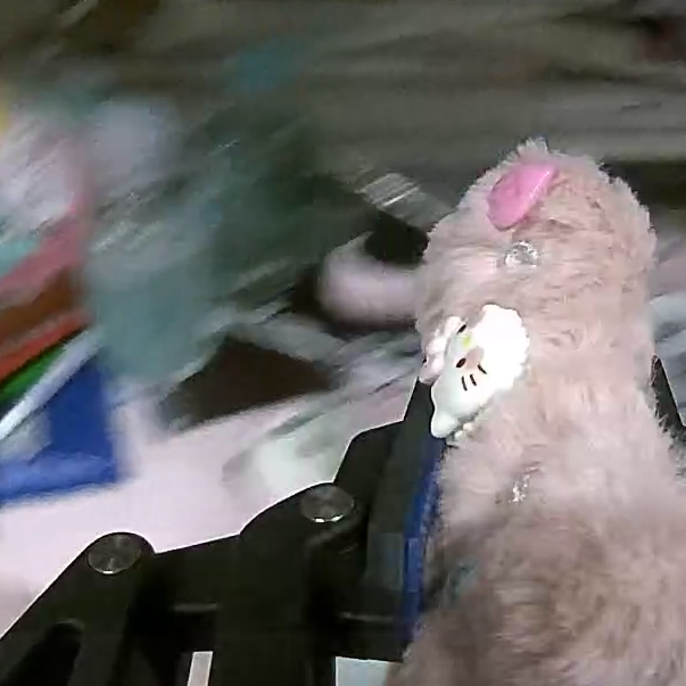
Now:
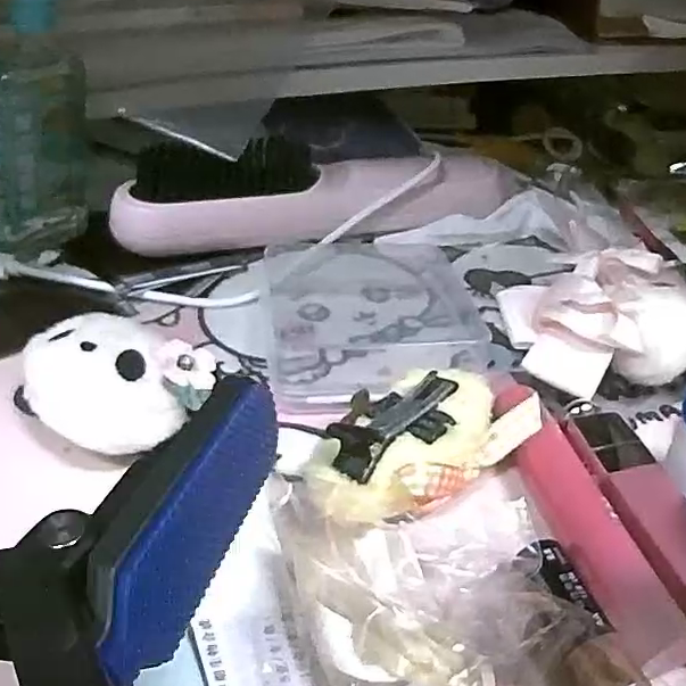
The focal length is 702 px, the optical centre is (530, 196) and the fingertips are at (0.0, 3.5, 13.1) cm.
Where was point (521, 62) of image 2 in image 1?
out of view
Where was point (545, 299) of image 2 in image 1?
out of view
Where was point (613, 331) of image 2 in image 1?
out of view
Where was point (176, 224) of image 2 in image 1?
[396, 293]
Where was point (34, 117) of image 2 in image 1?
[253, 176]
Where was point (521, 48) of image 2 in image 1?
out of view
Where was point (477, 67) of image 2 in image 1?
out of view
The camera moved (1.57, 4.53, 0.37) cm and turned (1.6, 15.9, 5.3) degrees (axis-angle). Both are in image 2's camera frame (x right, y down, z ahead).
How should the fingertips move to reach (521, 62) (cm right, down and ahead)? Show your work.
Same point in image 1: out of view, so can't triangulate
Depth by eye ~ 36.7 cm
Right of the camera = (x - centre x) * depth / focal length = (521 - 530) * 36.7 / 702 = -0.5 cm
Down from the camera = (y - centre y) * depth / focal length = (62 - 196) * 36.7 / 702 = -7.0 cm
From the fingertips = (right, down, depth) - fingertips = (-0.5, -7.0, 36.7) - (0.0, 3.5, 13.1) = (-0.5, -10.5, 23.6) cm
Between the fingers? no
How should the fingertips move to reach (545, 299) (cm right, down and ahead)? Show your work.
Same point in image 1: out of view, so can't triangulate
Depth by eye ~ 24.6 cm
Right of the camera = (x - centre x) * depth / focal length = (545 - 530) * 24.6 / 702 = 0.5 cm
Down from the camera = (y - centre y) * depth / focal length = (299 - 196) * 24.6 / 702 = 3.6 cm
From the fingertips = (right, down, depth) - fingertips = (0.5, 3.6, 24.6) - (0.0, 3.5, 13.1) = (0.5, 0.1, 11.5) cm
Between the fingers? no
